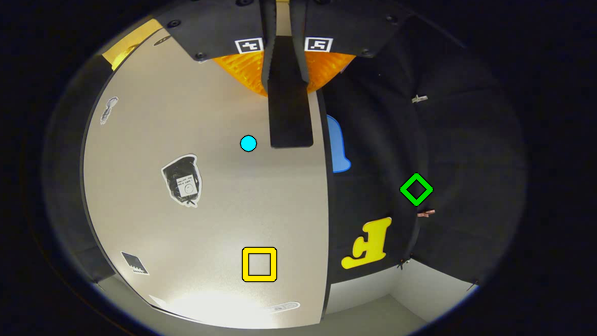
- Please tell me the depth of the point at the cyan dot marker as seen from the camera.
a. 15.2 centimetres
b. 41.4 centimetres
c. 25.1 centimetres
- a
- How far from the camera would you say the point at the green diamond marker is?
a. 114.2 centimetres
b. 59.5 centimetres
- b
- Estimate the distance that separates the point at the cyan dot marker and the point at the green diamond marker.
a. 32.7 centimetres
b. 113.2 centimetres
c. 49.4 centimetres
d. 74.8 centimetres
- d
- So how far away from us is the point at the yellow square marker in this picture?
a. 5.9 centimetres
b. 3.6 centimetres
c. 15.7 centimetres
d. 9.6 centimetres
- c
